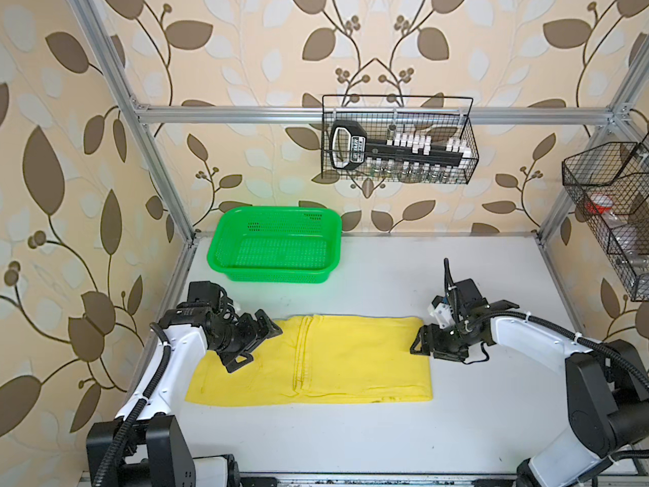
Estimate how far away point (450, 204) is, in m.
1.174
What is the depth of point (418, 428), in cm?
88.3
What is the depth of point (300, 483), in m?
0.782
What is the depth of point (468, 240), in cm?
124.4
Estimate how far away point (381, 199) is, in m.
1.152
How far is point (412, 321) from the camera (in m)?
1.000
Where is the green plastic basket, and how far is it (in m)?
(251, 243), 1.205 m
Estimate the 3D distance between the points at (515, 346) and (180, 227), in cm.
104.0
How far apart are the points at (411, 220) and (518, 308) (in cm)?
60.3
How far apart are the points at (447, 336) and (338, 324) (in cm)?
29.0
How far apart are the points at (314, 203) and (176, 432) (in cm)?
85.4
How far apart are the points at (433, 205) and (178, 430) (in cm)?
97.3
